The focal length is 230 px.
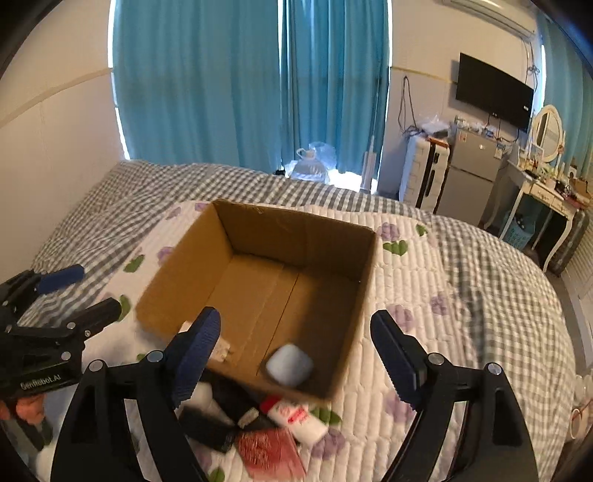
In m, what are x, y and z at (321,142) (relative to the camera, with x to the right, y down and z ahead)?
(0.222, -0.952, 1.889)

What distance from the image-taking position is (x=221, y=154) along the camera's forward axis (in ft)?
4.27

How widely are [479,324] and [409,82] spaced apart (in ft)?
6.05

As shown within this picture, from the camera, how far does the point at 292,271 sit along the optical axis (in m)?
0.33

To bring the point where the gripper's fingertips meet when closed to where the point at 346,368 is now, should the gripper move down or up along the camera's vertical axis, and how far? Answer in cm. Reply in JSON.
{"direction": "down", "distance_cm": 5.4}

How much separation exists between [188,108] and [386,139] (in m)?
1.52

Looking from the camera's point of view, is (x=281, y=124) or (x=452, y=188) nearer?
(x=452, y=188)

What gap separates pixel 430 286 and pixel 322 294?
0.542 ft

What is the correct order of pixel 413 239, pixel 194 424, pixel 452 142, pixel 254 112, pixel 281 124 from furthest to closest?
1. pixel 281 124
2. pixel 254 112
3. pixel 452 142
4. pixel 413 239
5. pixel 194 424

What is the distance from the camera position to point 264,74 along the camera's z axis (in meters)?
1.37

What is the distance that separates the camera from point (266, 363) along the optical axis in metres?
0.24

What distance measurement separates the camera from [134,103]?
673 mm

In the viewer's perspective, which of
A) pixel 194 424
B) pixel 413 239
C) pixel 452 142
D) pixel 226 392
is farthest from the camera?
pixel 452 142

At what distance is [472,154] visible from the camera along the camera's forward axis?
3.573 feet

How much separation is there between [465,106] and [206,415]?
2.11 meters

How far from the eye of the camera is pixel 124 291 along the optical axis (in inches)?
10.97

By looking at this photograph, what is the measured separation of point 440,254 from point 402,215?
10.4 centimetres

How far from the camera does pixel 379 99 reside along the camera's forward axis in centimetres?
152.0

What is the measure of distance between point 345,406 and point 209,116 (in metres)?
1.41

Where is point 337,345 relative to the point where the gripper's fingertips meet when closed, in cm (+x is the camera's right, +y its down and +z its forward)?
(4.9, 8.0, 13.0)

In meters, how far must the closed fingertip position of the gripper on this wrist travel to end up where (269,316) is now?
0.17

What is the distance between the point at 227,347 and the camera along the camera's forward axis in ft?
0.84

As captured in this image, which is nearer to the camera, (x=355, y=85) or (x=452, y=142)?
(x=452, y=142)

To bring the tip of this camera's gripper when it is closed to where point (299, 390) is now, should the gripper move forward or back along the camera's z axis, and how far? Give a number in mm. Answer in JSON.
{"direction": "forward", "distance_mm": 97}

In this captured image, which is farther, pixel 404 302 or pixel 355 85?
pixel 355 85

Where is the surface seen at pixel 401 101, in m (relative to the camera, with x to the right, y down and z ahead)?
(0.833, -1.168, 1.395)

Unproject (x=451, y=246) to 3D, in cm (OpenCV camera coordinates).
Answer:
(28.4, -0.5, 35.1)
